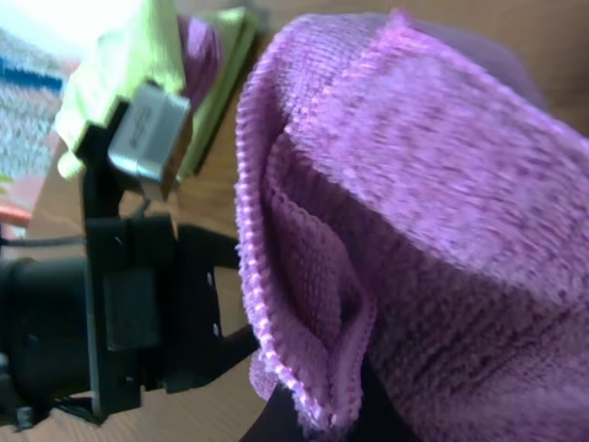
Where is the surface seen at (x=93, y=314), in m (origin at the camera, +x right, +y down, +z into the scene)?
(-0.062, 0.029, 0.129)

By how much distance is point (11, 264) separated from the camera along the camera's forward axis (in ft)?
0.53

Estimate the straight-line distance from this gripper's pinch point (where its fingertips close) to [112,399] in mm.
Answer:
72

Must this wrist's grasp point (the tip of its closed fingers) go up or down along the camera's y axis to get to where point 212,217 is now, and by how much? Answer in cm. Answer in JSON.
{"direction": "up", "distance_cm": 3.7}

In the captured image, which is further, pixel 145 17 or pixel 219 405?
pixel 145 17

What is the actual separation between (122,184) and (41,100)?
0.95 m

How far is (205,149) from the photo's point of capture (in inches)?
13.88

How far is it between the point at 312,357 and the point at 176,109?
0.468 ft

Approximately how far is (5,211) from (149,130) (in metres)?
0.93

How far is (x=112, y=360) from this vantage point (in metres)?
0.13

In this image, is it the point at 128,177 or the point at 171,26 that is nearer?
the point at 128,177

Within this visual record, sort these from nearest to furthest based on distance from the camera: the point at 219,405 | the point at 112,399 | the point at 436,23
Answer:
the point at 112,399
the point at 436,23
the point at 219,405

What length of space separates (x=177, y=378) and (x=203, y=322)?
22mm

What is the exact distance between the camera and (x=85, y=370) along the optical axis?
0.15 m

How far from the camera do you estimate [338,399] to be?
0.06m

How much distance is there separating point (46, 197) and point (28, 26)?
0.44 metres

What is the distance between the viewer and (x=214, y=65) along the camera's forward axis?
1.060ft

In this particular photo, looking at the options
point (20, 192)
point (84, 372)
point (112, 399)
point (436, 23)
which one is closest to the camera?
point (112, 399)

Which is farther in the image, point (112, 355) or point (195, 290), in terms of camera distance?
point (195, 290)

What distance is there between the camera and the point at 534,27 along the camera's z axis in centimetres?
17.2

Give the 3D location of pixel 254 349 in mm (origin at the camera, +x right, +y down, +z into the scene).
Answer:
(-17, 55, 172)

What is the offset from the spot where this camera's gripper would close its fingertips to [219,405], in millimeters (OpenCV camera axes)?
(-52, 80, 154)

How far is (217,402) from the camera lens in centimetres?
25.1

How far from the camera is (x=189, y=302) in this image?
0.16 meters

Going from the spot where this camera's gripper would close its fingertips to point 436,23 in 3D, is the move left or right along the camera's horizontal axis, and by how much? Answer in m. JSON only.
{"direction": "right", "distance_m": 0.071}

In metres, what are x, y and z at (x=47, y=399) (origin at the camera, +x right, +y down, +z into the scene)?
(-0.090, 0.066, 0.152)

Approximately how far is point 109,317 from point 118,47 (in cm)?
27.7
